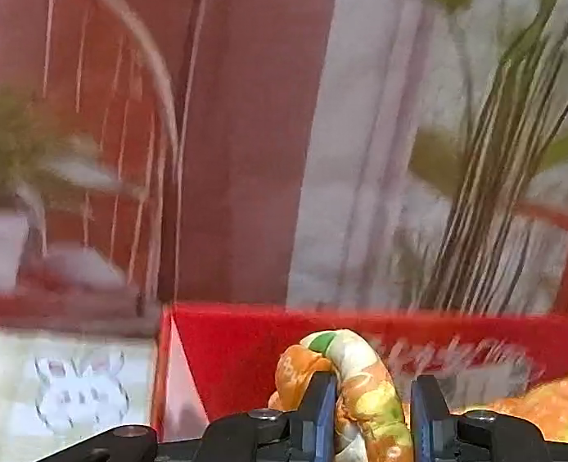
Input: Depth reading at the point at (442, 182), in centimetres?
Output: 53.5 centimeters
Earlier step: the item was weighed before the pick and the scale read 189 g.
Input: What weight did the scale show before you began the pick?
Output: 189 g
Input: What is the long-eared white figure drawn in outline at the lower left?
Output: It looks like a cartoon bunny face printed on a pale surface.
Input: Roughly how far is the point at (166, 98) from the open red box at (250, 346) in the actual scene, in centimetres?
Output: 24.5 centimeters
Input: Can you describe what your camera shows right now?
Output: My dark gripper jaws are at the bottom, around a piece of soft, colorful patterned fabric. Behind them is an open red box with pale lettering on its inside wall, next to a light surface with a cartoon animal drawn on it. The background shows reddish-brown and pale vertical bands, with plants on either side.
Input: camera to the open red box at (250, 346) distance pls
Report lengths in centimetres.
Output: 34.0 centimeters
